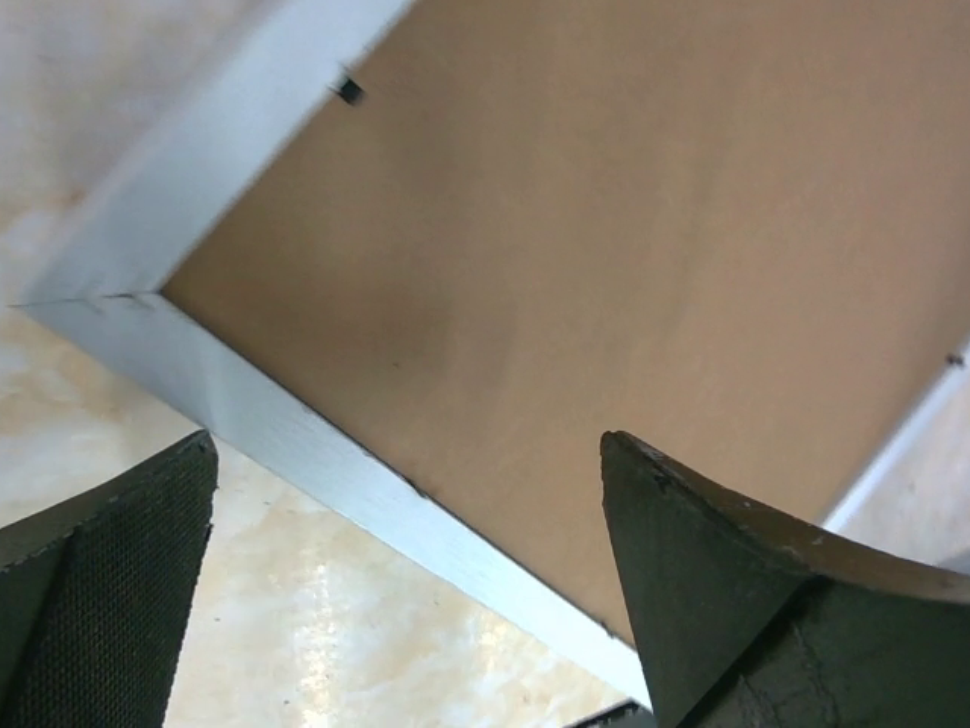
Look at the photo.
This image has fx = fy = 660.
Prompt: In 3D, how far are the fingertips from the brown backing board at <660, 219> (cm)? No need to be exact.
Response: Distance is 12 centimetres.

